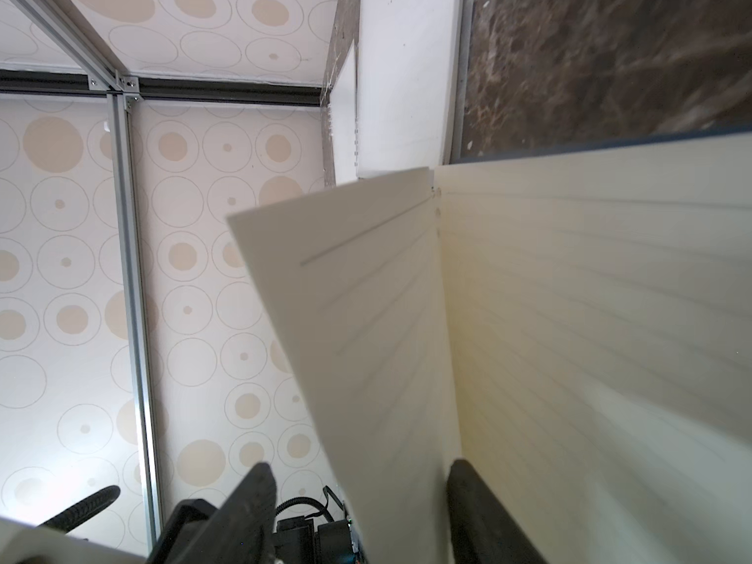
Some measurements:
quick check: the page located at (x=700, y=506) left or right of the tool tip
Right
